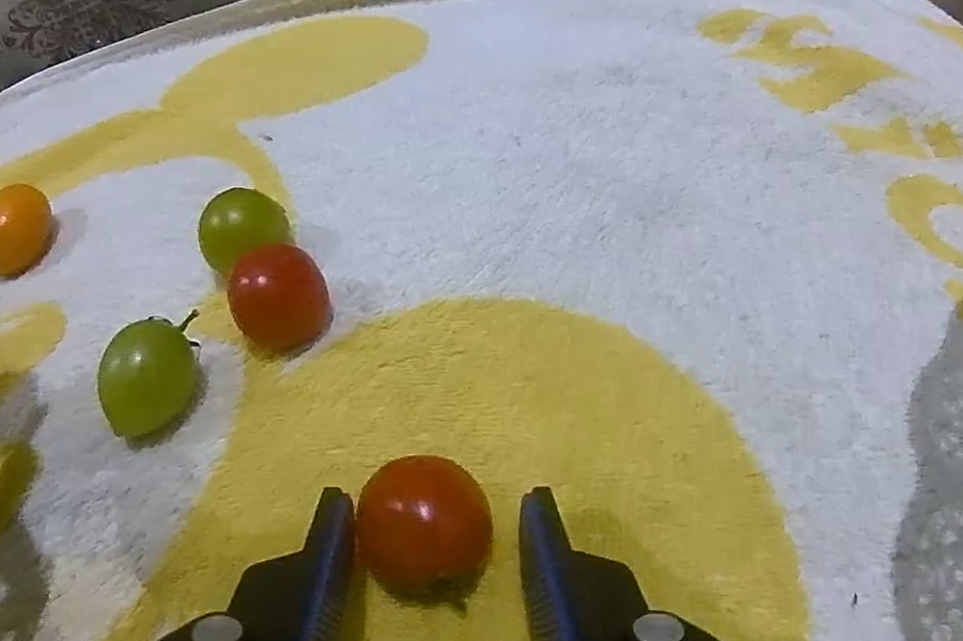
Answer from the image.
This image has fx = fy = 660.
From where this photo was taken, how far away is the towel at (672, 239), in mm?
about 176 mm
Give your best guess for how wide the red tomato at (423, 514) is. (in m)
about 0.025 m
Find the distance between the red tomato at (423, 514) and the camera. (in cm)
about 11.4 cm
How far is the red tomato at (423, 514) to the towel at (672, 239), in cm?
about 11.1 cm
